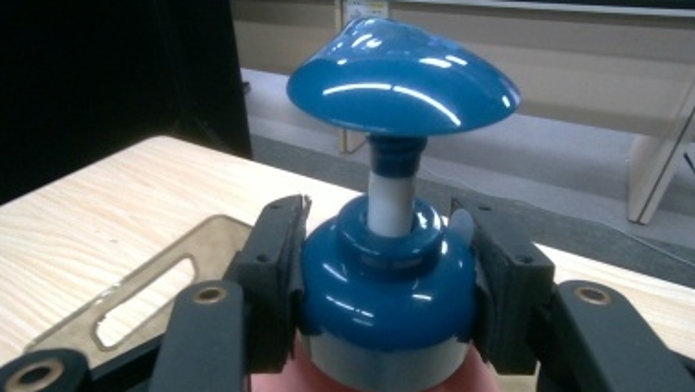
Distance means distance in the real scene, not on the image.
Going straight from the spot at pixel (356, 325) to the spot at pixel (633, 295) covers 0.38 metres.
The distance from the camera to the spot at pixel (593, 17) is 1.37 metres.
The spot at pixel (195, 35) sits 1.35 metres from the camera.
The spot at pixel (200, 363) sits 0.05 metres from the camera.
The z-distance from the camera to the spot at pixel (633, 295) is 0.35 metres.
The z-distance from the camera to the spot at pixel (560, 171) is 2.03 metres.
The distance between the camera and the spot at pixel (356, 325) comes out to 0.07 metres.
